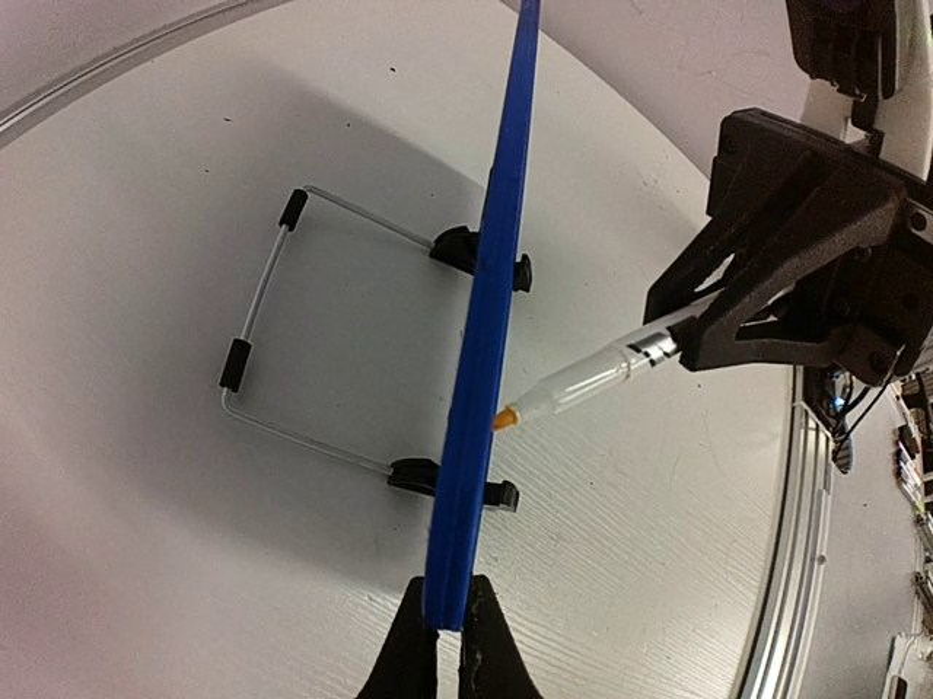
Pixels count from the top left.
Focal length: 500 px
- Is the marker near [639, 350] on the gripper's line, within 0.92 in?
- Nope.
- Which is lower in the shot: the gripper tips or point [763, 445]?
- The gripper tips.
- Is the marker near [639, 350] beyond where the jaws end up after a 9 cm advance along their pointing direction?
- Nope.
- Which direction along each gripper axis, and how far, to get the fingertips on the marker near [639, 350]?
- Right: 1.7 in; up: 1.5 in; forward: 1.4 in.
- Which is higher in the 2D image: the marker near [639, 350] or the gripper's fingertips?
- The marker near [639, 350].
